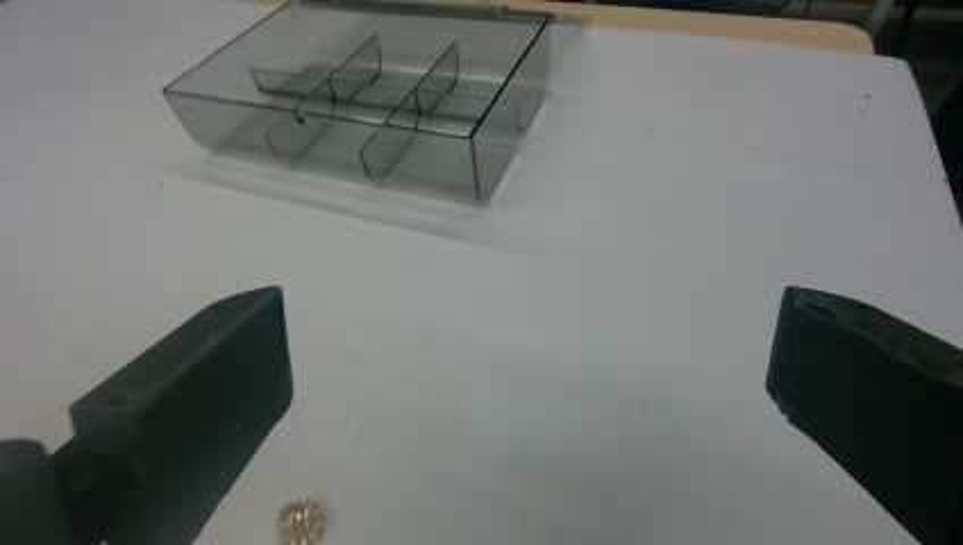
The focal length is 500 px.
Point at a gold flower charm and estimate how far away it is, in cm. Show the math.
Location: (303, 521)
Opposite edges: (278, 521), (325, 521)
Size in pixels = 325 - 278 = 47 px
True size ≈ 1.6 cm
Distance = focal length · true size / size in pixels = 500 · 1.6 / 47 = 17.0 cm
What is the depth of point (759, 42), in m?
0.334
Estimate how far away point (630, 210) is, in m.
0.239
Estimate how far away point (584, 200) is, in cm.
24.5
